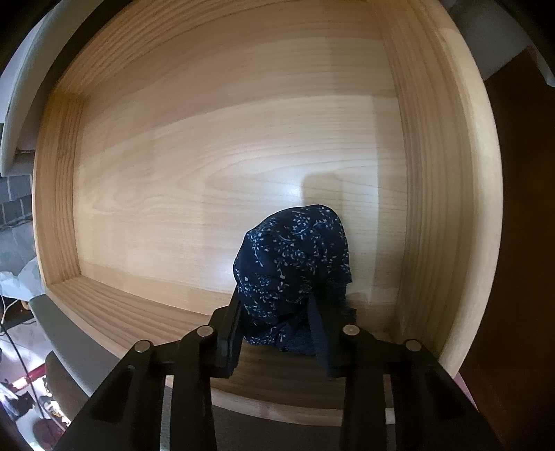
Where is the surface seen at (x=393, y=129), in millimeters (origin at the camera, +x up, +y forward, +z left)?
(63, 103, -70)

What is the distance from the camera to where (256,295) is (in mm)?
86

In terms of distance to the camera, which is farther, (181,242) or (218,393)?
(181,242)

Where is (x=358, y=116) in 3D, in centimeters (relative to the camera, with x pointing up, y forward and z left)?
(7.1, 10.7, -4.9)

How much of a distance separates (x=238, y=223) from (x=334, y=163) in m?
0.069

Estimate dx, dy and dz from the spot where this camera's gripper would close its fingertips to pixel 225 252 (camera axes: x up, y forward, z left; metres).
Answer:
(0.025, 0.009, 0.034)

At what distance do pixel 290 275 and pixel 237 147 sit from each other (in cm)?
8.8

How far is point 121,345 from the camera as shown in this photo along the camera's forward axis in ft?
0.335

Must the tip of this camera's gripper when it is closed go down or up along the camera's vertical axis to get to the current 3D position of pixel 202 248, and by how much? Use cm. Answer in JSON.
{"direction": "up", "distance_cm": 2.7}

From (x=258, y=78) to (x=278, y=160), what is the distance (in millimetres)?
62

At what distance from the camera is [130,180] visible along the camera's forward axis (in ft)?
0.497

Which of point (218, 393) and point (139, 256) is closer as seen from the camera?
point (218, 393)

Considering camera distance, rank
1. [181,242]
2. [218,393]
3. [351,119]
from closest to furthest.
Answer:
[218,393] → [351,119] → [181,242]

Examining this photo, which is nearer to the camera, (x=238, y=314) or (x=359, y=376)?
(x=359, y=376)

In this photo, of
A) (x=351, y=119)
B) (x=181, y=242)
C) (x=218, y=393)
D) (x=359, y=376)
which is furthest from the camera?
(x=181, y=242)

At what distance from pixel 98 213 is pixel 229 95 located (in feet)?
0.597

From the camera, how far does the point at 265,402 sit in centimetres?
7.3

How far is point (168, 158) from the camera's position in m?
0.139

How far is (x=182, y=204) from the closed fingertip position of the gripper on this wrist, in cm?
9.0

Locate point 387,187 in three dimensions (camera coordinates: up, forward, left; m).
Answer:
(0.027, 0.109, -0.064)

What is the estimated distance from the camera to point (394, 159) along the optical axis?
0.346 feet

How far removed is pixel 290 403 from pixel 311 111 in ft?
0.507

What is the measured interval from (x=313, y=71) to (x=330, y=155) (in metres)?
0.061

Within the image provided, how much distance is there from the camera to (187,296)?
15.3cm

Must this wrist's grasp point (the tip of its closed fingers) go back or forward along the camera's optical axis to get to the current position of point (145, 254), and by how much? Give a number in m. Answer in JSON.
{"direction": "forward", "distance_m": 0.028}

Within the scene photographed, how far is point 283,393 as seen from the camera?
78mm

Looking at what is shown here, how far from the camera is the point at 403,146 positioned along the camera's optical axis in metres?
0.103
